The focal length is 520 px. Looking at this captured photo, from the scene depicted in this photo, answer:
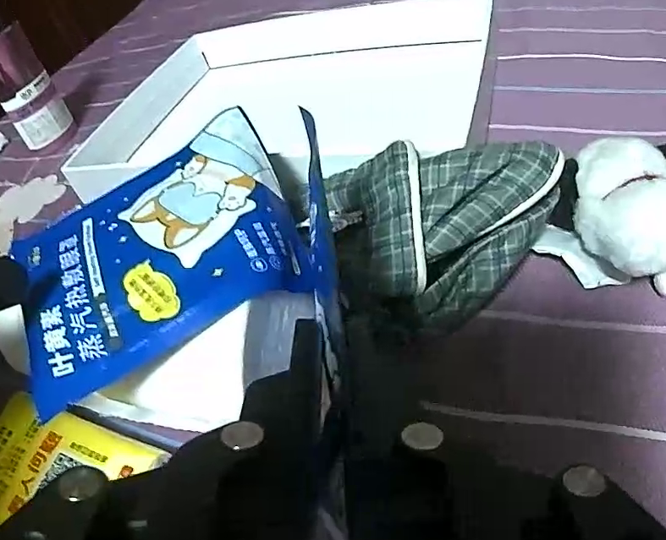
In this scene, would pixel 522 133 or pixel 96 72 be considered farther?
pixel 96 72

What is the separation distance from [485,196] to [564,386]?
77mm

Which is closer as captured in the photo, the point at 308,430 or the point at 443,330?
the point at 308,430

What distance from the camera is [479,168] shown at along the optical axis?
185 mm

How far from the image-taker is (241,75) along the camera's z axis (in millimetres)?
420

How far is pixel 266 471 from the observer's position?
0.081 m

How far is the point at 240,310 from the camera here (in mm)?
164

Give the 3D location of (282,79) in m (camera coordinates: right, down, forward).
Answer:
(-0.041, -0.152, 0.394)

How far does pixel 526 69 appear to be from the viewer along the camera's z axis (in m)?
0.314

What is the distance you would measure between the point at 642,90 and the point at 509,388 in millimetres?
216

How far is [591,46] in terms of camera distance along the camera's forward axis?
12.32 inches

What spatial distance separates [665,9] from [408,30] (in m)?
0.221

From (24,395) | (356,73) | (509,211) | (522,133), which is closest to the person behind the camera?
(509,211)

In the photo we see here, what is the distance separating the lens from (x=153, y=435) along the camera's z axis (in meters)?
0.209

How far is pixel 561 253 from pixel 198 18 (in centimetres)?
56.8

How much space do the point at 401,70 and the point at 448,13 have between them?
0.058m

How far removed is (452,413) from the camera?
0.603 feet

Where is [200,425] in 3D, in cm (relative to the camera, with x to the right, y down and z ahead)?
(-5.1, 6.2, 19.4)

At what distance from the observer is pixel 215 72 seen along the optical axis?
17.39 inches

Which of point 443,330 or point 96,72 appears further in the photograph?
point 96,72

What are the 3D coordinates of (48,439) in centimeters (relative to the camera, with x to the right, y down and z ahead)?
(-12.3, 7.8, 19.6)

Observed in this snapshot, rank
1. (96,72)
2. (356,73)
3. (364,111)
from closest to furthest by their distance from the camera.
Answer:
(364,111) → (356,73) → (96,72)

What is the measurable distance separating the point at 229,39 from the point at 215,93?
0.187 feet
